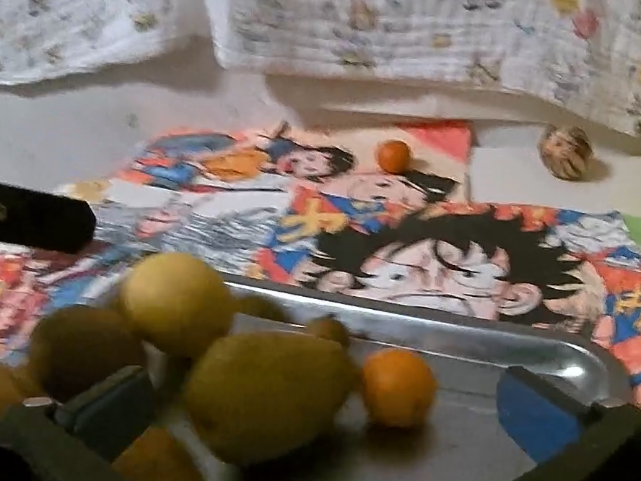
**Which direction, right or left, gets the small orange located at [398, 388] over to the larger yellow-green fruit located at [268, 394]?**
Left

**If the gripper fingers can only open to 5 cm, is the small orange located at [398, 388] too wide to fit between them?**
No

